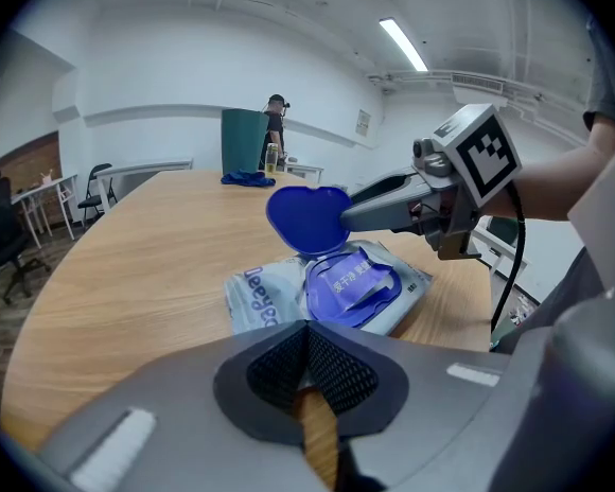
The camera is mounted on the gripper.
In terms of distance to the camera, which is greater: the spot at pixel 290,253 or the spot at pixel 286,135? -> spot at pixel 286,135
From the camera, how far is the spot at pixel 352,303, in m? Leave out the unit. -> 0.116
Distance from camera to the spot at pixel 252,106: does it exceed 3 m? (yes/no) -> no
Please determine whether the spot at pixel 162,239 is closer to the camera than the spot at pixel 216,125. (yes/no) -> yes
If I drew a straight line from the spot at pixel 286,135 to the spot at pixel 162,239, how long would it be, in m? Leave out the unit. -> 3.004
